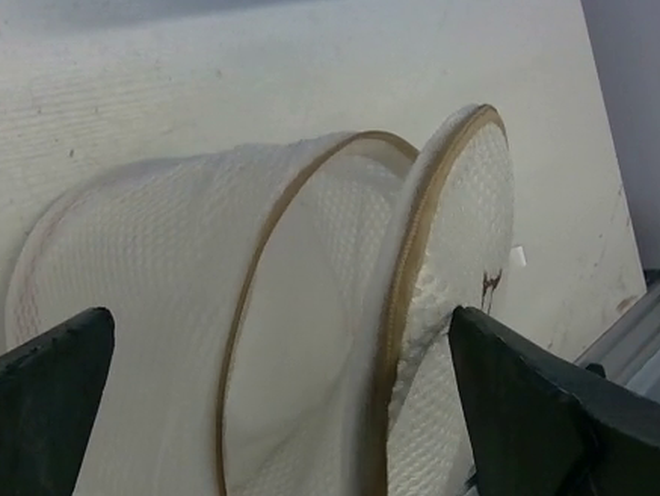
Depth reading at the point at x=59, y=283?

248 millimeters.

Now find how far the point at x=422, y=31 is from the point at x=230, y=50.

177 millimeters.

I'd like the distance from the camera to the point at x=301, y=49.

388 millimeters.

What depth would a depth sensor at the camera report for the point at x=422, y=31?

459 millimeters.

